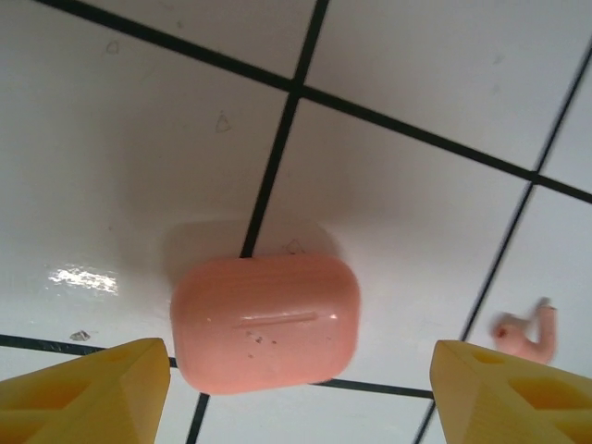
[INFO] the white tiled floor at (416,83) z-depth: 12.0 centimeters
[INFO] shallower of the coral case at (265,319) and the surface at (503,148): the coral case at (265,319)
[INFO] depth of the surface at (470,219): 13.9 centimeters
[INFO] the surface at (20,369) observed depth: 11.7 centimeters
